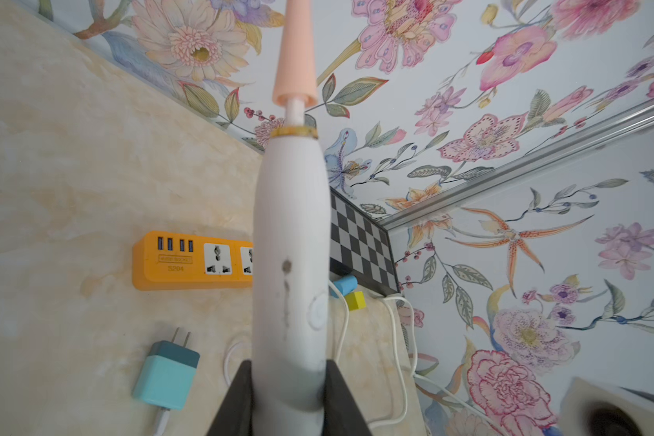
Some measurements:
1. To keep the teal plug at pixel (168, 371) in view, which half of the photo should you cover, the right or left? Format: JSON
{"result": "right"}
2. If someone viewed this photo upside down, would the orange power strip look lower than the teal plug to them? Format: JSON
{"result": "yes"}
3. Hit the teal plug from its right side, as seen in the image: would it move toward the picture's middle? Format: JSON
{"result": "no"}
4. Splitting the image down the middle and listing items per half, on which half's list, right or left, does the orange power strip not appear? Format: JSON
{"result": "right"}
